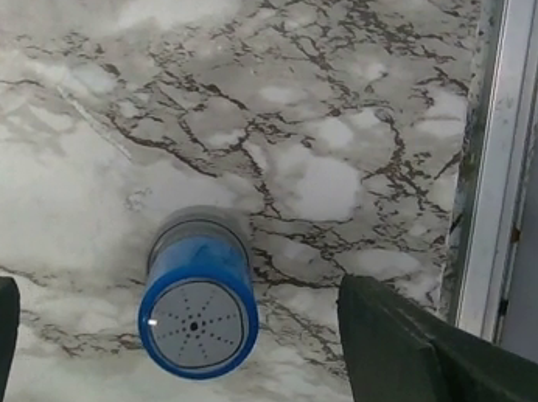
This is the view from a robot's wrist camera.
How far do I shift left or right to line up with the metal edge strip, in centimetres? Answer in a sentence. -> My estimate is 11.2 cm right.
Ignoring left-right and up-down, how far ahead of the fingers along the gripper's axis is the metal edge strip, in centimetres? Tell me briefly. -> 8.4 cm.
